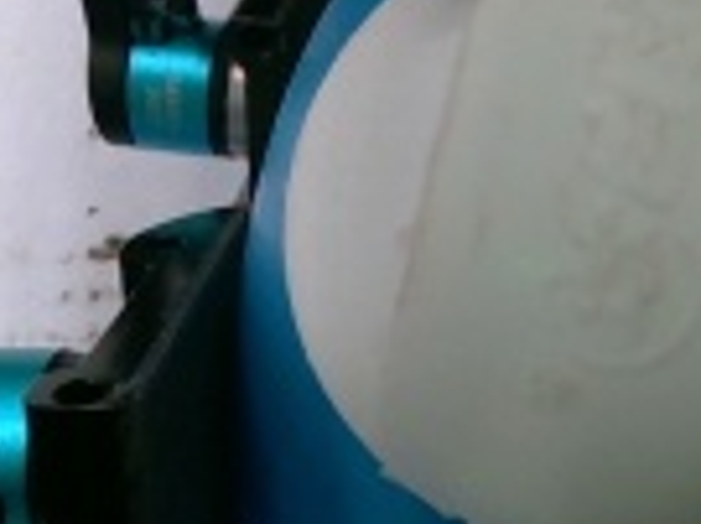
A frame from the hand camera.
In this image, the depth of the cap located at [615, 194] is roughly 0.07 m.
Looking at point [80, 163] and point [298, 479], what sits nearer the lens is point [298, 479].
distance from the cap located at [615, 194] to point [205, 272] is roughly 0.04 m
The depth of point [578, 246] is 0.07 m.
The z-distance from the camera to point [18, 428] is 0.08 m.
The camera sees point [205, 272] at a depth of 0.09 m.
In this image, the depth of point [101, 474] is roughly 0.08 m.
The distance from point [630, 59] to point [18, 428] is 0.05 m.
